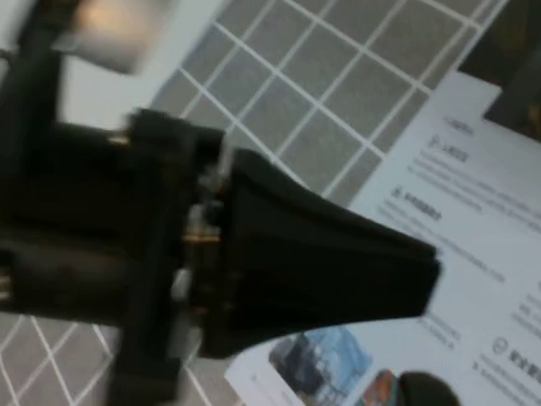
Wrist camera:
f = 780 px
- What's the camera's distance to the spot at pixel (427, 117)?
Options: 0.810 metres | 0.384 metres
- 0.384 metres
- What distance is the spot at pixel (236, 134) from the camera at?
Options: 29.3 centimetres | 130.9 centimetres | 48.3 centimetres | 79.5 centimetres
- 48.3 centimetres
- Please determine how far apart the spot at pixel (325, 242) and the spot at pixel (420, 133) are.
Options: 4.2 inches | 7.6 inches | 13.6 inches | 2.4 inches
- 7.6 inches
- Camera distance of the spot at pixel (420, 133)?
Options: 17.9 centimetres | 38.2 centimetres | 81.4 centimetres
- 38.2 centimetres
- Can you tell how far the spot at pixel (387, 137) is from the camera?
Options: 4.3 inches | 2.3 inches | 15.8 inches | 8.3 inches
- 15.8 inches
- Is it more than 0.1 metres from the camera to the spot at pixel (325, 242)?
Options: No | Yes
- Yes
